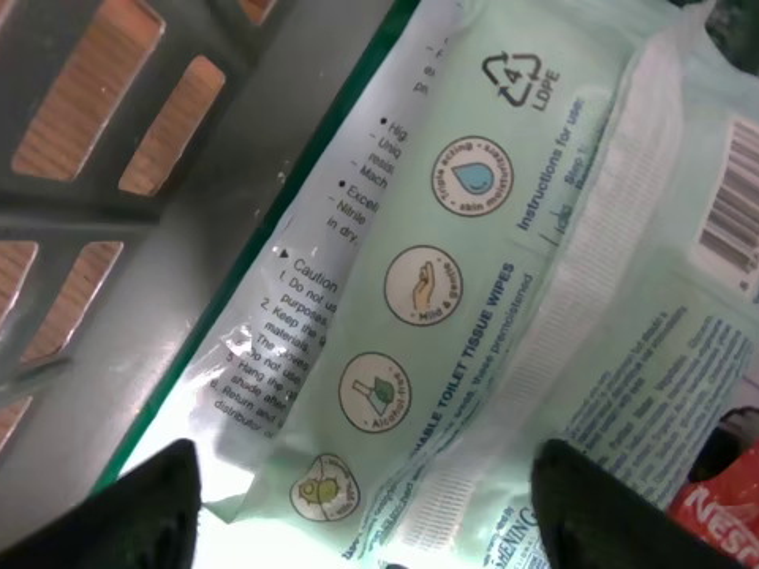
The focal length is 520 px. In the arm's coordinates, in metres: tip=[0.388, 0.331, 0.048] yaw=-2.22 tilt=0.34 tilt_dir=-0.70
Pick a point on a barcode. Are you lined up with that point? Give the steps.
Barcode: pixel (758, 184)
Going straight down, the gripper lands at: (360, 458)
Error right in the picture ~ 0.069 m
Error up in the picture ~ 0.053 m
Picture right, in the arm's axes = (cos(yaw), sin(yaw)) = (cos(-2.22), sin(-2.22)) = (-0.605, -0.797)
Picture up, in the arm's axes = (-sin(yaw), cos(yaw)) = (0.797, -0.605)
Move = error right * picture right + error up * picture up = 0.069 * (-0.605, -0.797) + 0.053 * (0.797, -0.605) = (0.000, -0.087) m
Target = tip + move = (0.388, 0.331) + (0.000, -0.087) = (0.388, 0.244) m
Length of the move = sqrt(0.000**2 + (-0.087)**2) = 0.087 m
Lined up (within 0.02 m)? 0.087 >= 0.02, so no
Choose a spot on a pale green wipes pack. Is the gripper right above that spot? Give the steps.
Pale green wipes pack: pixel (479, 199)
Going straight down, the gripper lands at: (360, 458)
Error right in the picture ~ 0.020 m
Error up in the picture ~ 0.049 m
Picture right, in the arm's axes = (cos(yaw), sin(yaw)) = (cos(-2.22), sin(-2.22)) = (-0.605, -0.797)
Picture up, in the arm's axes = (-sin(yaw), cos(yaw)) = (0.797, -0.605)
Move = error right * picture right + error up * picture up = 0.020 * (-0.605, -0.797) + 0.049 * (0.797, -0.605) = (0.027, -0.046) m
Target = tip + move = (0.388, 0.331) + (0.027, -0.046) = (0.415, 0.285) m
Length of the move = sqrt(0.027**2 + (-0.046)**2) = 0.053 m
Lined up (within 0.02 m)? 0.053 >= 0.02, so no
